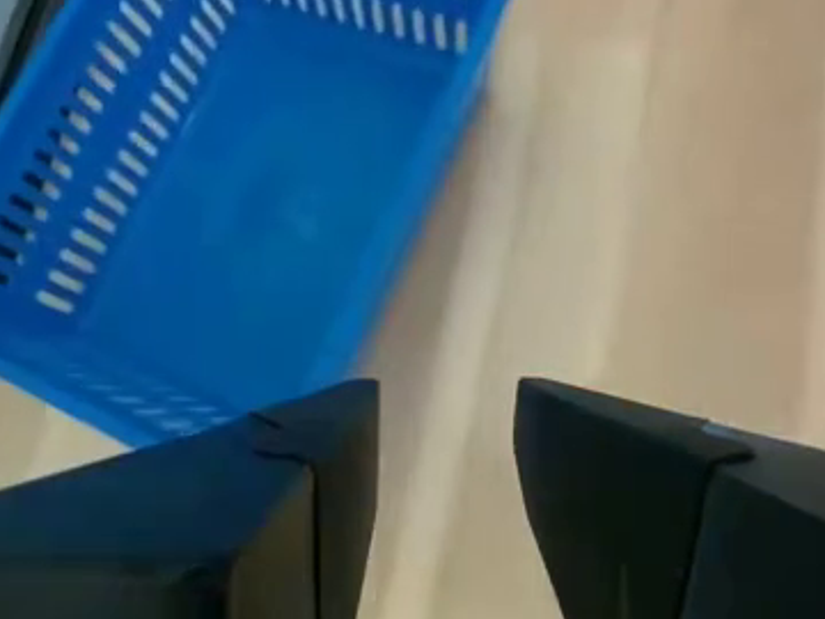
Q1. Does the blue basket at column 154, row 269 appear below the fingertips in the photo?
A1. no

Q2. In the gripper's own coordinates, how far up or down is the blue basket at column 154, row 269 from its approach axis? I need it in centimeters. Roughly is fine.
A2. 3 centimeters down

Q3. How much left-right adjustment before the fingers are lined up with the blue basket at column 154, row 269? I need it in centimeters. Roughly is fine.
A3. 9 centimeters left

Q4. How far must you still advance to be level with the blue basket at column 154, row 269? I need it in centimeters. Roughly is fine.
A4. 15 centimeters

